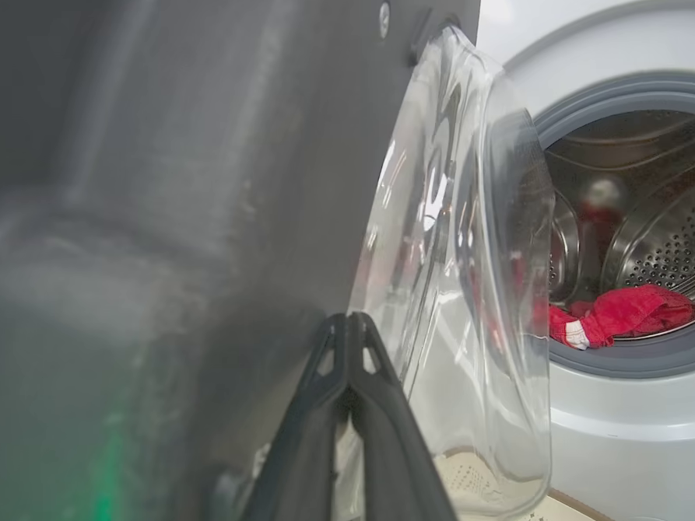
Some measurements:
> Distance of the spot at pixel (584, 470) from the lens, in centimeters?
48.1 cm
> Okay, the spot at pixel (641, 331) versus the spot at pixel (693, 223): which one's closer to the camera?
The spot at pixel (641, 331)
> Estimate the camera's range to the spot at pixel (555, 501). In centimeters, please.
47.9 cm
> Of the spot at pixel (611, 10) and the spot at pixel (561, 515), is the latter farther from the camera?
Yes
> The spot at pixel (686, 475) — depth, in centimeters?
41.5 cm
